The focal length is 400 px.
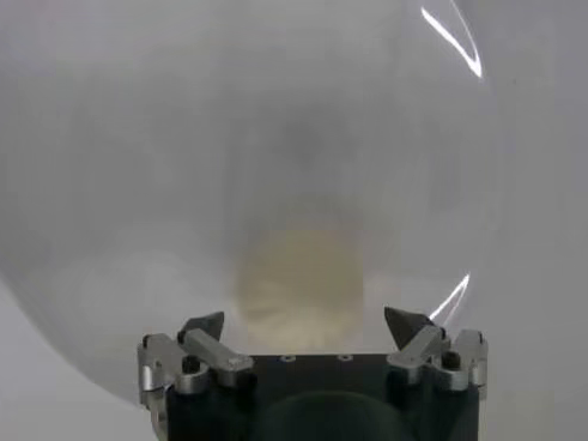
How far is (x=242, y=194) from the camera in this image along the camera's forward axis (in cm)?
24.7

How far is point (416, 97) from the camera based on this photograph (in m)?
0.27

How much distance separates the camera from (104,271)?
0.22 m

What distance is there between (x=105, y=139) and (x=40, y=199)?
0.153ft

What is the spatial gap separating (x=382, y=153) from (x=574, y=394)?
28.7 cm

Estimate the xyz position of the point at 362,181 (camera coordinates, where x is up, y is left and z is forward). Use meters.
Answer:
(0.026, -0.046, 0.270)

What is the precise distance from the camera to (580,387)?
0.35m

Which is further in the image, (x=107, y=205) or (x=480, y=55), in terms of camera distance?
(x=480, y=55)

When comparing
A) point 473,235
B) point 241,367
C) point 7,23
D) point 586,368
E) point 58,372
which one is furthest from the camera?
point 586,368

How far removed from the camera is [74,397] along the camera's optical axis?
8.89 inches

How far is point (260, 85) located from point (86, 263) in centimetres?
14.6

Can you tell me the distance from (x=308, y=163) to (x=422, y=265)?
0.11 metres

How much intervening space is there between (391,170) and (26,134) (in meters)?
0.22

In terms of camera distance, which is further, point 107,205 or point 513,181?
point 513,181

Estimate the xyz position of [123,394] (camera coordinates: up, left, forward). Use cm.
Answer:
(-10.3, 10.1, 22.9)

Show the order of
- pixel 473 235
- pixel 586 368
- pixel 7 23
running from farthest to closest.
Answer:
pixel 586 368, pixel 473 235, pixel 7 23

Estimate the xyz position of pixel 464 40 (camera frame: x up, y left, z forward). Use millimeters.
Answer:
(122, -115, 270)

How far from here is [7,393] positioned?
21.6 cm

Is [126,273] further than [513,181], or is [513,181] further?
[513,181]

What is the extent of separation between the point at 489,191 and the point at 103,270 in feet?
0.86

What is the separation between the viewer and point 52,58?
199mm

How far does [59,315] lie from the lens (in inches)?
8.56

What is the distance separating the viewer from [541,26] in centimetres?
30.9
